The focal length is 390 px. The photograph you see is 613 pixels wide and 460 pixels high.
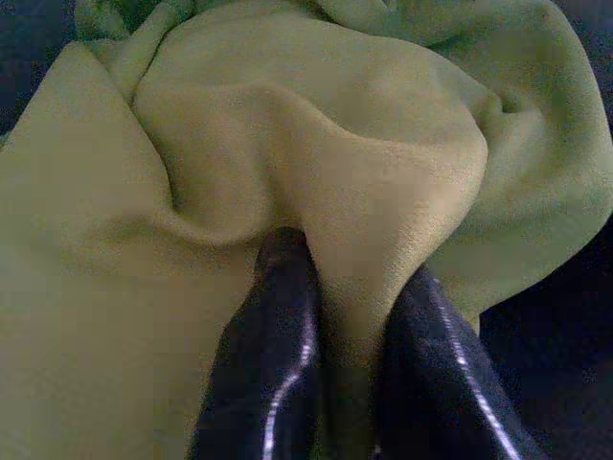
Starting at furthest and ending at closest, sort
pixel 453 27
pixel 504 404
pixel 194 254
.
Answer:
pixel 453 27, pixel 194 254, pixel 504 404

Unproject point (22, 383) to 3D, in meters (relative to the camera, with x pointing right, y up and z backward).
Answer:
(-0.064, -0.035, -0.086)

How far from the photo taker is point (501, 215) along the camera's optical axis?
90 mm

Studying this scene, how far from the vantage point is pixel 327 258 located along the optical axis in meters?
0.070

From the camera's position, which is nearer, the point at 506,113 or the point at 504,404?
the point at 504,404

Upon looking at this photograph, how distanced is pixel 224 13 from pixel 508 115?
0.352ft

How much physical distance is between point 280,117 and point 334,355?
0.056 metres

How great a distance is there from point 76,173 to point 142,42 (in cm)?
6.9

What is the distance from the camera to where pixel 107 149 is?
114mm

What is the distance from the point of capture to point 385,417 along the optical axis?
0.064 meters

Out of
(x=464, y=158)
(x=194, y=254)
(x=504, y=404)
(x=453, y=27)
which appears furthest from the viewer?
(x=453, y=27)

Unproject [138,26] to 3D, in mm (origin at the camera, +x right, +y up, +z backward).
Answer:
(-72, 87, -161)

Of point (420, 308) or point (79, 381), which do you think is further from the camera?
point (79, 381)

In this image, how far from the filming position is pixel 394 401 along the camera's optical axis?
62mm

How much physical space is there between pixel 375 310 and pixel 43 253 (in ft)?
0.299

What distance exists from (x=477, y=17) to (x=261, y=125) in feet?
0.269

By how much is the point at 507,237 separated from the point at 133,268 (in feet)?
0.309

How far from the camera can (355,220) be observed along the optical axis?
0.223 feet

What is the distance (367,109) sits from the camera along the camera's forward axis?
9.8 cm

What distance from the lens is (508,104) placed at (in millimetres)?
112

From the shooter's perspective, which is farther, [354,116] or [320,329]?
[354,116]

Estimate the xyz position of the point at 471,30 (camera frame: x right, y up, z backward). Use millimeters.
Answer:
(55, 68, -128)

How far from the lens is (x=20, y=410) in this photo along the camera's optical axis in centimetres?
8.3
